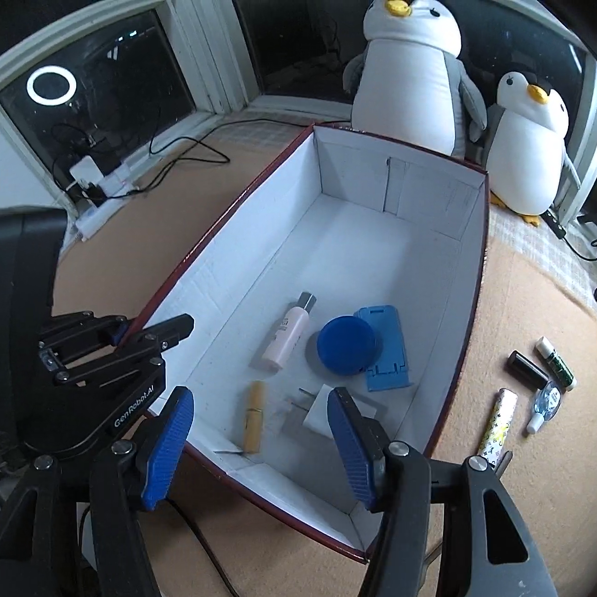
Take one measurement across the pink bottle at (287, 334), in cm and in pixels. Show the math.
Physical size ≈ 7.5 cm
Edge pixels: (270, 367), (310, 293)
Size in the image = √((310 − 270)² + (367 − 293)²) = 84 px
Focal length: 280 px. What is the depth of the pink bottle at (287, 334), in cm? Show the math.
Distance from the camera = focal length × physical size ÷ size in the image = 280 × 7.5 ÷ 84 = 25.0 cm
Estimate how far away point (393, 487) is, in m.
0.060
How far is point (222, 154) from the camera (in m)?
0.428
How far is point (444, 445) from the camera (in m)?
0.180
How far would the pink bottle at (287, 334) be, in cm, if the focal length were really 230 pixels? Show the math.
Distance from the camera = focal length × physical size ÷ size in the image = 230 × 7.5 ÷ 84 = 20.5 cm
